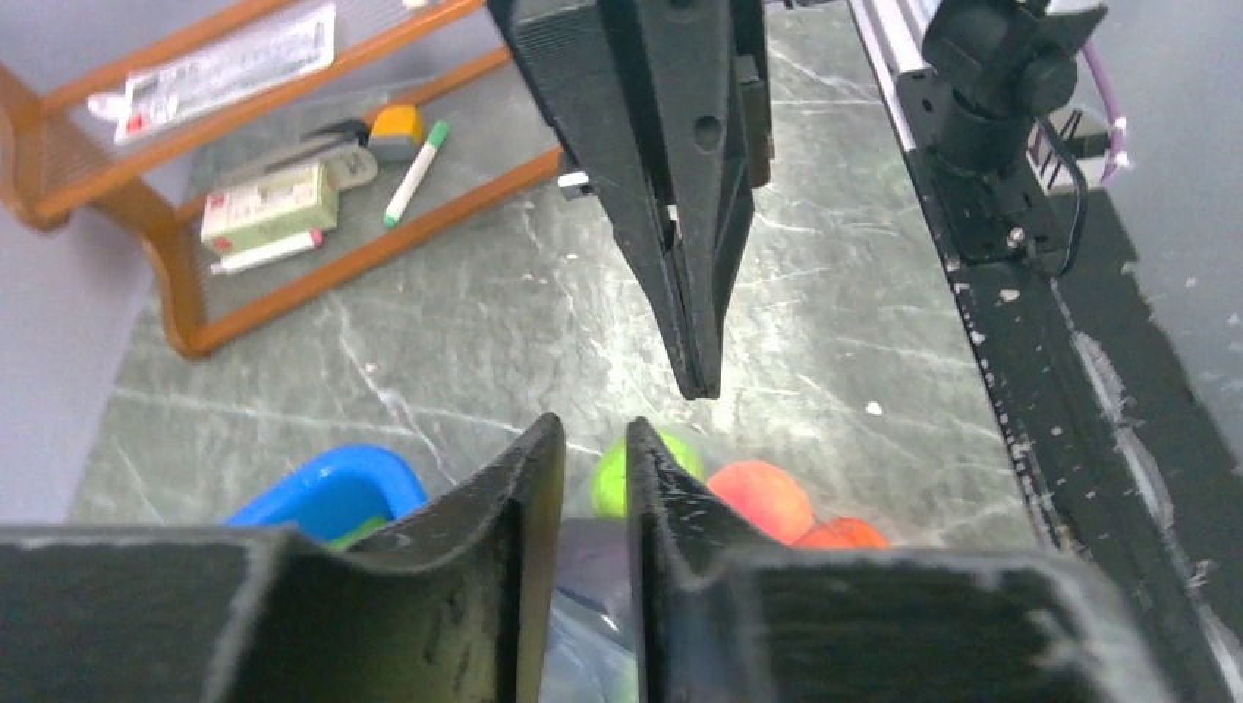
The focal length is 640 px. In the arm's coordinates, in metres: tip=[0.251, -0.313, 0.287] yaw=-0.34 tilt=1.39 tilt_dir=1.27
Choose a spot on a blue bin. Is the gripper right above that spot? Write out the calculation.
Blue bin: at (351, 486)
Where the gripper would land: (706, 594)
Offset right in the picture: about -0.178 m
Offset up in the picture: about 0.043 m
Picture right, in the arm's axes = (cos(yaw), sin(yaw)) = (cos(-0.34), sin(-0.34)) = (0.943, -0.333)
Picture up, in the arm's axes = (-sin(yaw), cos(yaw)) = (0.333, 0.943)
Move = offset right * picture right + offset up * picture up = -0.178 * (0.943, -0.333) + 0.043 * (0.333, 0.943) = (-0.154, 0.100) m
Target = tip + move = (0.251, -0.313) + (-0.154, 0.100) = (0.097, -0.213) m
Length of the move = sqrt((-0.154)^2 + 0.100^2) = 0.184 m
Lined up (within 0.02 m)? 0.184 >= 0.02, so no
